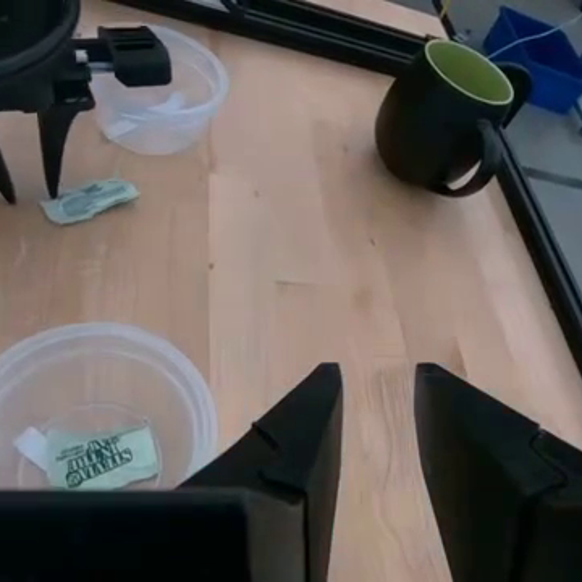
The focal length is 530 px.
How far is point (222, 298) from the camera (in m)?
0.348
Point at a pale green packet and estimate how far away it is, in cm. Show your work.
Pixel: (92, 459)
Endpoints: (46, 461), (155, 457)
Apparent size = √((155 - 46)² + (461 - 457)²) = 109 px
True size ≈ 5.1 cm
Distance = focal length · true size / apparent size = 530 · 5.1 / 109 = 24.8 cm
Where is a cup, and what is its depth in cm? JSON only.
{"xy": [456, 96], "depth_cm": 40.8}
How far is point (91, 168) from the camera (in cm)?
37.1
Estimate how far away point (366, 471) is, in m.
0.316
